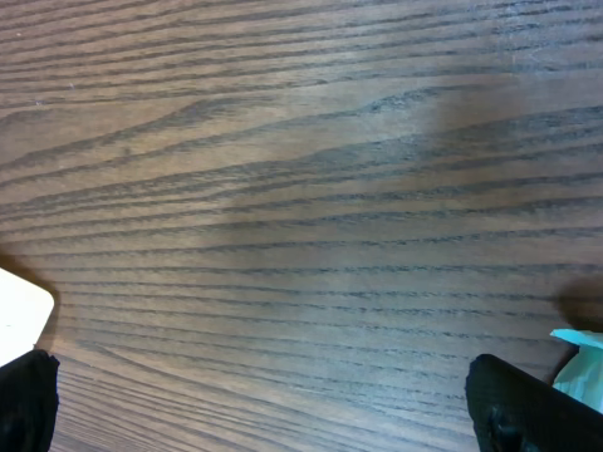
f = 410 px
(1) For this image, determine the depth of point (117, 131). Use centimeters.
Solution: ~16.3 centimetres
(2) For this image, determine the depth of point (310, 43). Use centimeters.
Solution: ~13.1 centimetres
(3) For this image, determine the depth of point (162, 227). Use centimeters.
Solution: ~17.0 centimetres
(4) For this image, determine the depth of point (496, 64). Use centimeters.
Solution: ~11.8 centimetres
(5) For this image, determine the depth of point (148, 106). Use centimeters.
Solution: ~15.5 centimetres
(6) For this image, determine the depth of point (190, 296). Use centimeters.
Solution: ~17.6 centimetres
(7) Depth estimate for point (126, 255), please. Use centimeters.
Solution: ~18.1 centimetres
